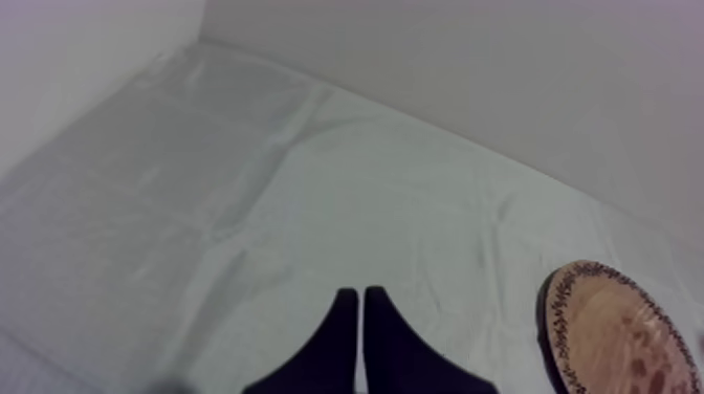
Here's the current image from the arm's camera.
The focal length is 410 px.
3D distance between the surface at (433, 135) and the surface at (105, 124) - 479 millimeters.
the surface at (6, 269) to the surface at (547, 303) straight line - 527 millimeters.
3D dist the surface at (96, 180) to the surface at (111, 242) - 86 millimeters.
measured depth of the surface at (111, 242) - 304 millimeters.
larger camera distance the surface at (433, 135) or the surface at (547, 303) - The surface at (433, 135).
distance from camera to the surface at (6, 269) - 240 millimeters.
